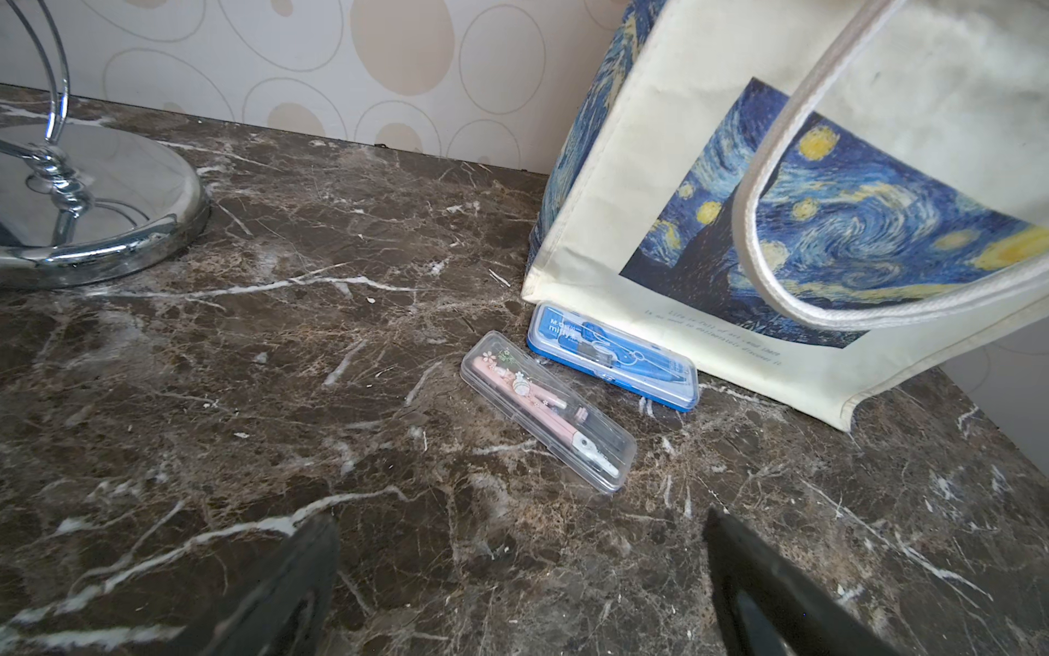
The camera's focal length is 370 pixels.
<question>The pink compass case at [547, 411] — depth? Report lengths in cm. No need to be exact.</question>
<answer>26</answer>
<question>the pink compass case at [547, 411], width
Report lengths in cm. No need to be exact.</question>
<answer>4</answer>
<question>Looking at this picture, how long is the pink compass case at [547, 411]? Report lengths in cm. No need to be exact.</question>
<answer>14</answer>
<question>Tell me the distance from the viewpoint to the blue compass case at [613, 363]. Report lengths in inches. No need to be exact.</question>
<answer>12</answer>
